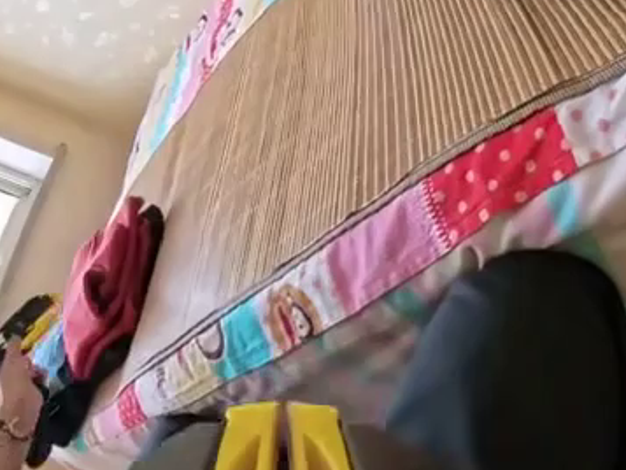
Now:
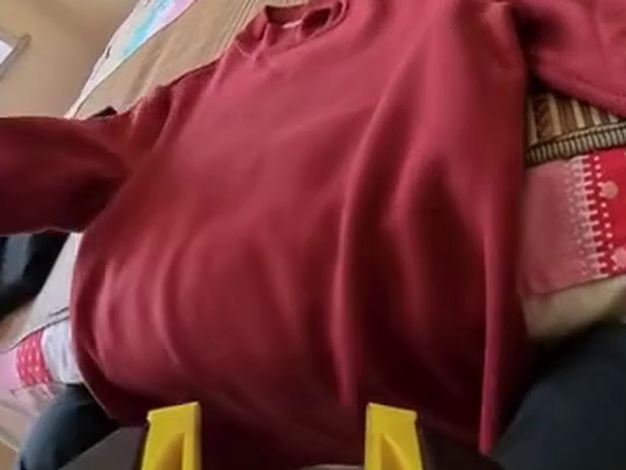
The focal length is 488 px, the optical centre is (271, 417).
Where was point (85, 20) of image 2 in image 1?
[110, 121]
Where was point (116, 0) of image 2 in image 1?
[132, 98]
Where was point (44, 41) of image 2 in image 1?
[79, 146]
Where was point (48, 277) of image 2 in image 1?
[133, 340]
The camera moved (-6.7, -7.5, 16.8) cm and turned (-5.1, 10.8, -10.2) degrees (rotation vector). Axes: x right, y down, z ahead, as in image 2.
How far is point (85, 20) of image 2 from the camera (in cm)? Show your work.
Match in image 1: (110, 121)
Lens distortion: too large to triangulate
Depth by eye ≈ 175.9 cm
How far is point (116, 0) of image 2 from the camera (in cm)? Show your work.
Match in image 1: (132, 98)
Lens distortion: too large to triangulate
Depth by eye ≈ 164.5 cm
